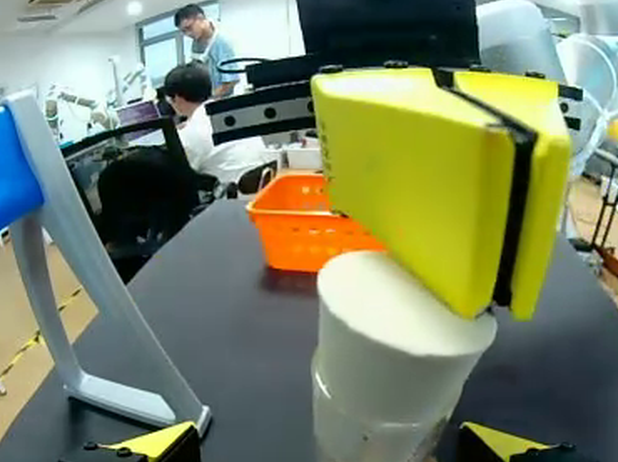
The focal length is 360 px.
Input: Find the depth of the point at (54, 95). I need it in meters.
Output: 1.902 metres
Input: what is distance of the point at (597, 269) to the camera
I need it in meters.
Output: 1.725 metres
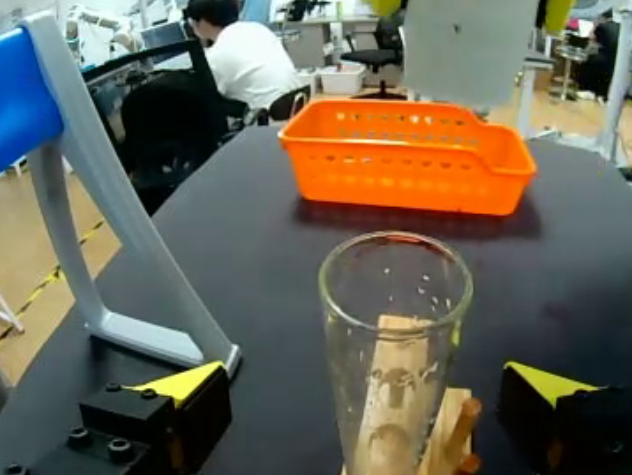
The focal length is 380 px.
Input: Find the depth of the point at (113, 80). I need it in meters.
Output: 0.848 metres
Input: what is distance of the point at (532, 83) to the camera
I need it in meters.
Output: 1.487 metres
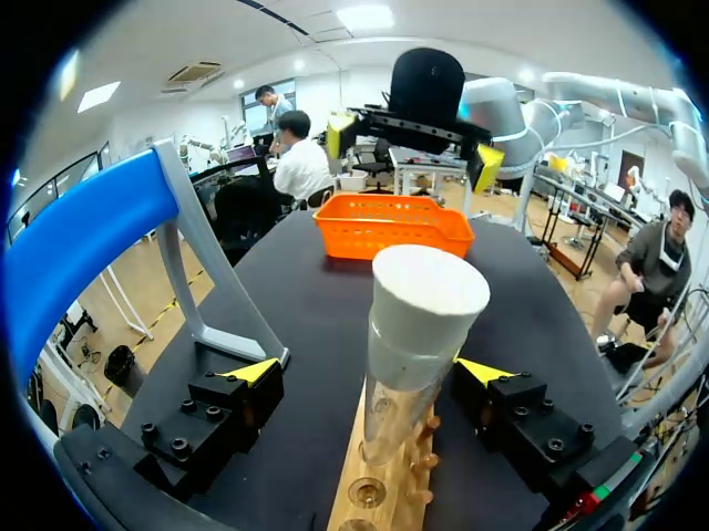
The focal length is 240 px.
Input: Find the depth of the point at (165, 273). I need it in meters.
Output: 1.838 metres
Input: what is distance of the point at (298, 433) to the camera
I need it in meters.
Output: 0.194 metres
